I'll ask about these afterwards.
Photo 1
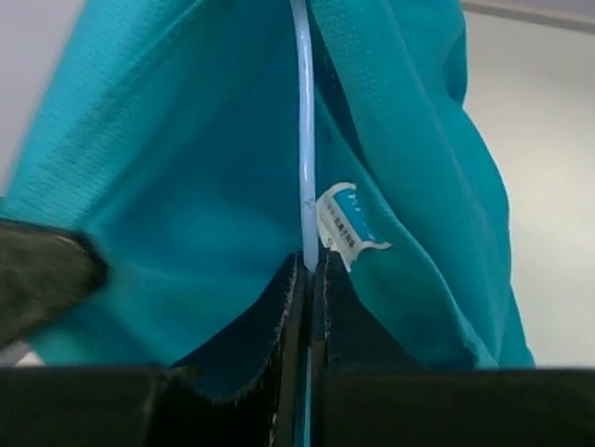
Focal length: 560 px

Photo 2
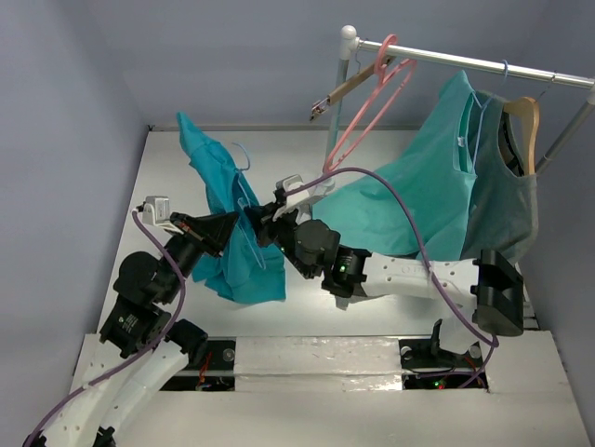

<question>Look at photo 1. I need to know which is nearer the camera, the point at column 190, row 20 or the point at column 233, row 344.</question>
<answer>The point at column 233, row 344.</answer>
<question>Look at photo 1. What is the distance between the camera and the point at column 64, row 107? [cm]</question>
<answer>12 cm.</answer>
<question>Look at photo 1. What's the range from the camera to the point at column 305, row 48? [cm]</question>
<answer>13 cm.</answer>
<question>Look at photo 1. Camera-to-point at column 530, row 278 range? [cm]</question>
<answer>45 cm.</answer>
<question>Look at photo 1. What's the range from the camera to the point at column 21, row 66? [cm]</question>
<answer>50 cm.</answer>
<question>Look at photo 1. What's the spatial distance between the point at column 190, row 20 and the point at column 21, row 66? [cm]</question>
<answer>45 cm.</answer>
